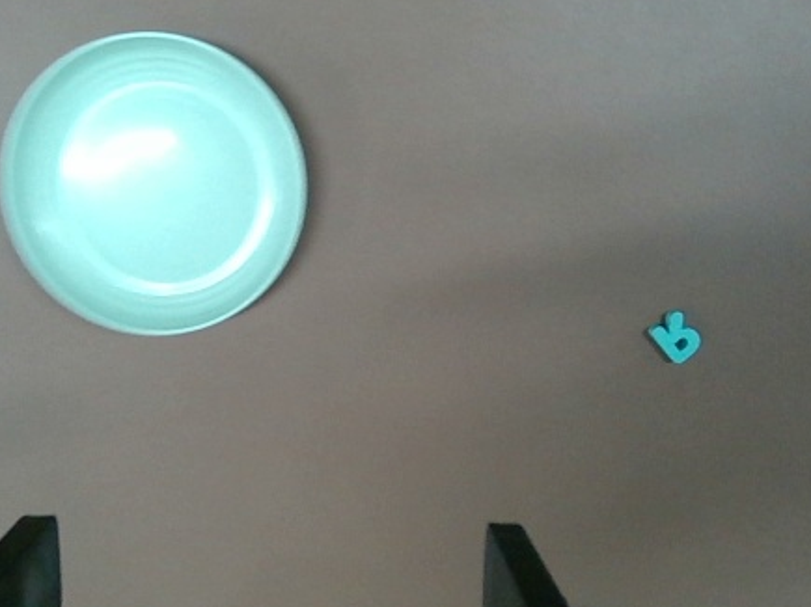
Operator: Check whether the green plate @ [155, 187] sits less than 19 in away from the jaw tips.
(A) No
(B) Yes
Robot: B
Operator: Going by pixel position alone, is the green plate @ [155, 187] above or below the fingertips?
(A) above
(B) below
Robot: A
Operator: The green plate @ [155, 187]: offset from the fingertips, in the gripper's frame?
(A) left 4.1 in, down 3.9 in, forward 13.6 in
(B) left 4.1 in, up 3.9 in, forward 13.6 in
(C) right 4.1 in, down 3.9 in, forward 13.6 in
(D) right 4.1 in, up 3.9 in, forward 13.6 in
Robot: B
